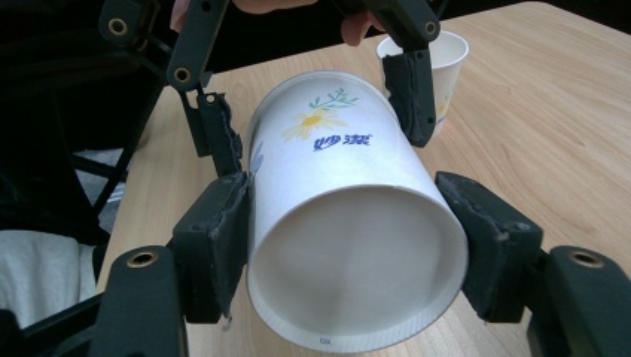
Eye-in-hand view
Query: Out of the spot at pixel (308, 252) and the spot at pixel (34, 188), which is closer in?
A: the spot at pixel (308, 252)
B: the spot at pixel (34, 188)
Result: A
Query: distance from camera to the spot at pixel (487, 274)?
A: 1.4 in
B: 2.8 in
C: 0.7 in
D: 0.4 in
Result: B
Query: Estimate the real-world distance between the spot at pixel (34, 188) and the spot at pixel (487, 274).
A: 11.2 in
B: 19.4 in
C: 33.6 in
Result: B
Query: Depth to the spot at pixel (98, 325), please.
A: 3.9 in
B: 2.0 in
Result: B
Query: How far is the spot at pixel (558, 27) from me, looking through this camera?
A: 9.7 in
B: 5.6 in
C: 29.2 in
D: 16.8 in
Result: D
